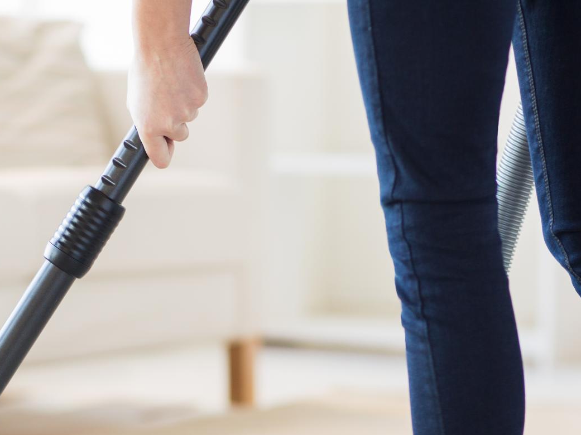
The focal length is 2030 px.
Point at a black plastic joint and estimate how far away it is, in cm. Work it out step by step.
Pixel: (84, 232)
Edges: (61, 270), (106, 196)
Size in the image = sqrt((106 - 61)^2 + (270 - 196)^2) = 87 px
True size ≈ 8.7 cm
Depth = focal length * true size / size in the image = 2030 * 8.7 / 87 = 203.0 cm
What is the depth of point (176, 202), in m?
4.080
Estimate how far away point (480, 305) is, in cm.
188.6
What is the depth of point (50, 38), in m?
4.697
